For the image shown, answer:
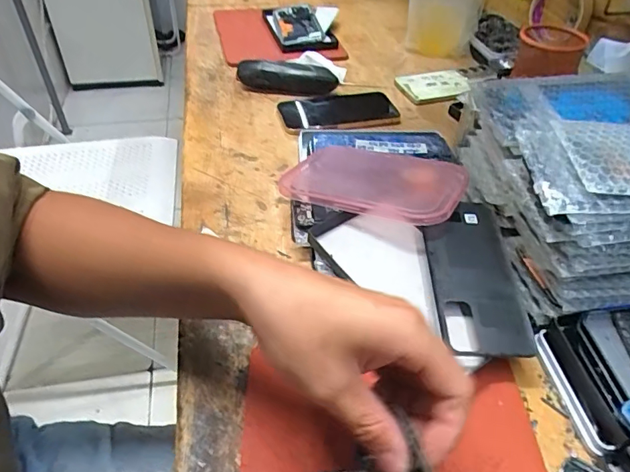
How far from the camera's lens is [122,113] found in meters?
1.775

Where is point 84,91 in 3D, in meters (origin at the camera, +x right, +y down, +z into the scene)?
(-0.844, -0.531, 1.773)

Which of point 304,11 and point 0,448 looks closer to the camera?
point 0,448

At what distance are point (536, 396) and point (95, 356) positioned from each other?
3.329ft

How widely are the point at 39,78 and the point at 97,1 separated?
38.9 cm

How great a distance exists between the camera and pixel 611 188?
12.63 inches

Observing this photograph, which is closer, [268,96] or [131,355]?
[268,96]

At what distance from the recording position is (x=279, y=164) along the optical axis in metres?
0.557

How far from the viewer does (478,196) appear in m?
0.471

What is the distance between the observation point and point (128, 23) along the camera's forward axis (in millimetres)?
1794

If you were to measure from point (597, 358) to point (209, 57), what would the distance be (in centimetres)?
63.8

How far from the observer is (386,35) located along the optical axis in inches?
32.95

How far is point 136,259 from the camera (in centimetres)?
31.0

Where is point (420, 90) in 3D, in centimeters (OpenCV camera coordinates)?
(15.3, -21.0, 69.8)

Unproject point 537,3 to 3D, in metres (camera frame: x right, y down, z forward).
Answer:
(0.320, -0.336, 0.697)

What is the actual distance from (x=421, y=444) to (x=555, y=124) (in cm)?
27.0

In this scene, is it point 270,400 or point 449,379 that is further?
point 270,400

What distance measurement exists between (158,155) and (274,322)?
86.5 cm

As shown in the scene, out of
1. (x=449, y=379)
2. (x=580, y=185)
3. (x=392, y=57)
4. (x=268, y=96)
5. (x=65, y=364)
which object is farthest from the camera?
(x=65, y=364)

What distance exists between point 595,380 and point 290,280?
0.801ft

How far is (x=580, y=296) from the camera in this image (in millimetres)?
371

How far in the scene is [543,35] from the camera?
25.26 inches

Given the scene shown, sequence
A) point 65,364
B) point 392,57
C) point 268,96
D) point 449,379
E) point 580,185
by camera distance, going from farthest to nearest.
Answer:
point 65,364 → point 392,57 → point 268,96 → point 580,185 → point 449,379
